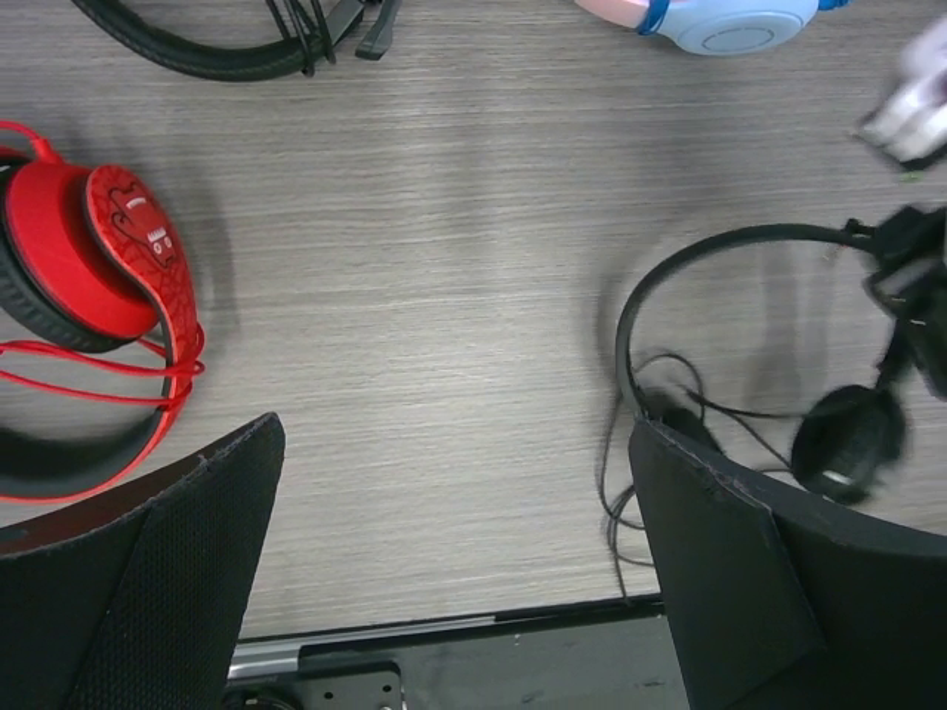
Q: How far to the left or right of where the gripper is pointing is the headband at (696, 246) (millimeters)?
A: 138 millimeters to the right
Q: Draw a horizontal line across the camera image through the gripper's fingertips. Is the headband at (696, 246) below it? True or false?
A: false
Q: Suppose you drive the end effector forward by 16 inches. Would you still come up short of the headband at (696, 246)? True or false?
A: false
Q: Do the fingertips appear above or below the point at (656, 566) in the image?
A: above
